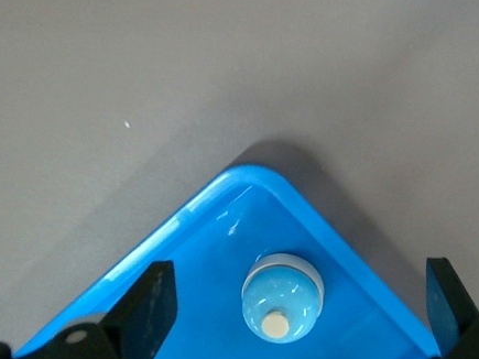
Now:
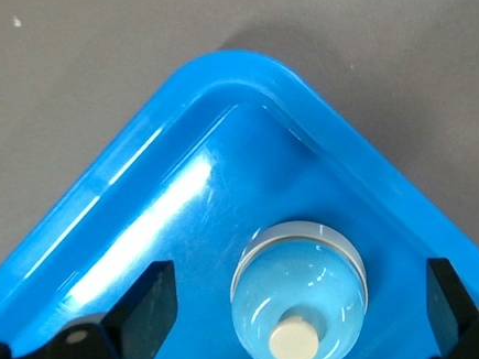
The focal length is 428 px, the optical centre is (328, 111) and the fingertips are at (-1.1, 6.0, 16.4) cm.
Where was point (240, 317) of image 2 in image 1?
[246, 308]
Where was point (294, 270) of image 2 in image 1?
[279, 284]
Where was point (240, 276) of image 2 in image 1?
[248, 284]
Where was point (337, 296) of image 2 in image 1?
[302, 302]
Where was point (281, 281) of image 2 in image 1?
[271, 290]
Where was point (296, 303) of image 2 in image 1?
[278, 304]
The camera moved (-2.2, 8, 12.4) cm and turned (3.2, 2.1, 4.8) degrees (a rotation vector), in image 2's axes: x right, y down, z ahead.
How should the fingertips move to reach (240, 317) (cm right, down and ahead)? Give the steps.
In image 1: (246, 308)
Lens distortion: small
With the camera's turn undone = (246, 308) rotated by (-3.2, -2.1, -4.8) degrees = (246, 346)
Shift in y = 346 - 317 = 29 px
Pixels from centre = 346 - 111 = 235 px
Depth = (focal length * move down - pixels from centre * move ahead) / shift = (428 * 8 - 235 * 12.4) / 29 = (3424 - 2914) / 29 = 510 / 29 = 17.6 cm
Right of the camera = (x - centre x) * depth / focal length = (240 - 328) * 17.6 / 428 = -3.6 cm
Down from the camera = (y - centre y) * depth / focal length = (317 - 111) * 17.6 / 428 = 8.5 cm
Offset = (right, down, depth) - fingertips = (-3.6, 8.5, 17.6) - (-1.1, 6.0, 16.4) = (-2.5, 2.5, 1.2) cm
Is that point where the fingertips would close? no
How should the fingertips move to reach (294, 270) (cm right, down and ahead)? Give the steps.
In image 1: (279, 284)
Lens distortion: small
With the camera's turn undone = (279, 284) rotated by (-3.2, -2.1, -4.8) degrees = (278, 318)
Shift in y = 318 - 270 = 48 px
Pixels from centre = 318 - 111 = 207 px
Depth = (focal length * move down - pixels from centre * move ahead) / shift = (428 * 8 - 207 * 12.4) / 48 = (3424 - 2566.8) / 48 = 857.2 / 48 = 17.9 cm
Right of the camera = (x - centre x) * depth / focal length = (294 - 328) * 17.9 / 428 = -1.4 cm
Down from the camera = (y - centre y) * depth / focal length = (270 - 111) * 17.9 / 428 = 6.6 cm
Offset = (right, down, depth) - fingertips = (-1.4, 6.6, 17.9) - (-1.1, 6.0, 16.4) = (-0.3, 0.6, 1.5) cm
Is that point where the fingertips would close? maybe
